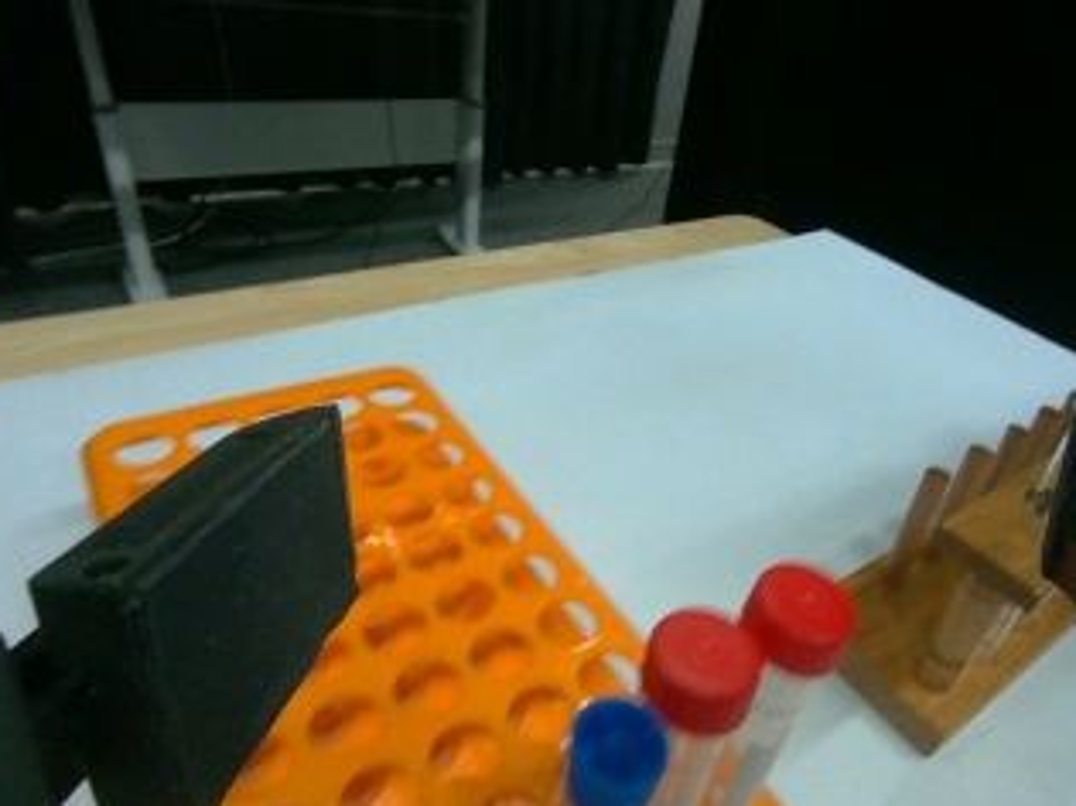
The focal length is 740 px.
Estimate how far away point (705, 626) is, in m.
0.133
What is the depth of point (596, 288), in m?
0.526
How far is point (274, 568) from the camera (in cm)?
7.2
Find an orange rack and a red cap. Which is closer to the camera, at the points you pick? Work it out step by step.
Orange rack: pixel (479, 640), depth ~ 21.4 cm
Red cap: pixel (701, 660), depth ~ 12.6 cm
Compare the depths: 12.6 < 21.4
Closer to the camera: red cap
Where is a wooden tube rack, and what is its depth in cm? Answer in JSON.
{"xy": [968, 616], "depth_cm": 24.5}
